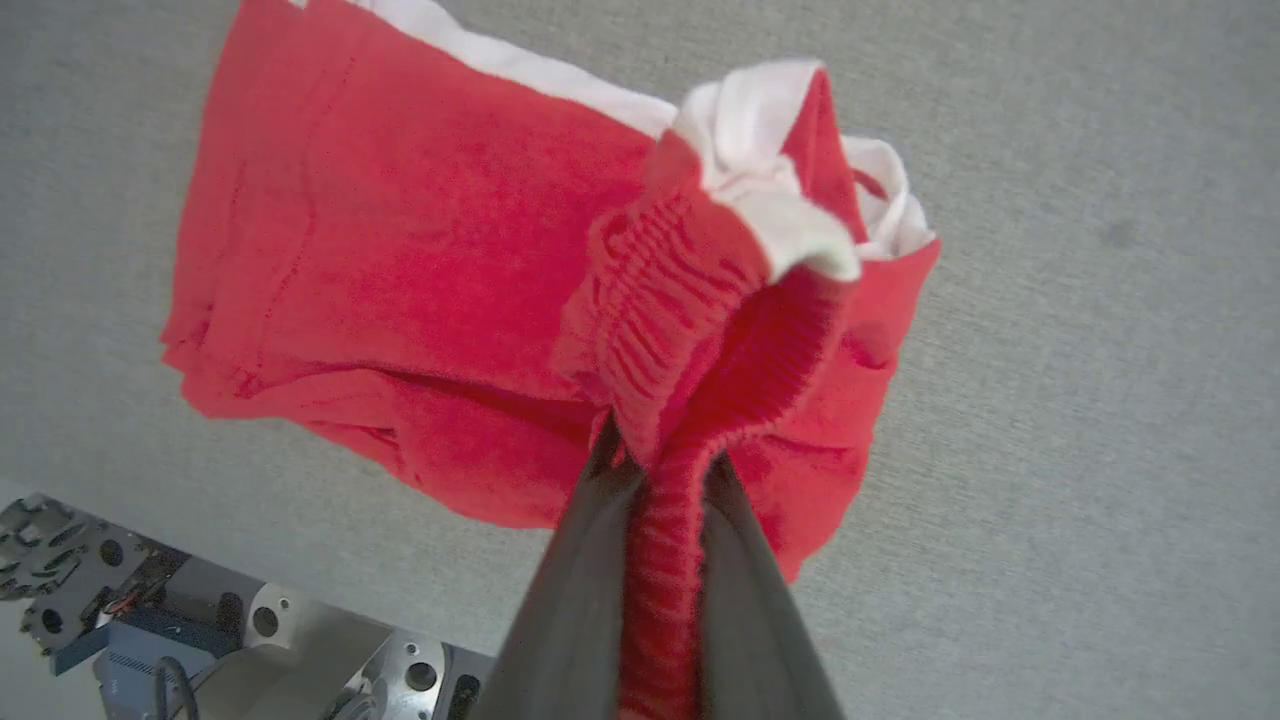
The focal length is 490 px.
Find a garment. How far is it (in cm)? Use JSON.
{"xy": [504, 253], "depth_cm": 14.7}
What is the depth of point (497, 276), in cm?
14.8
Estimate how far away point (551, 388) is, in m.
0.141
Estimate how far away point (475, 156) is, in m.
0.143
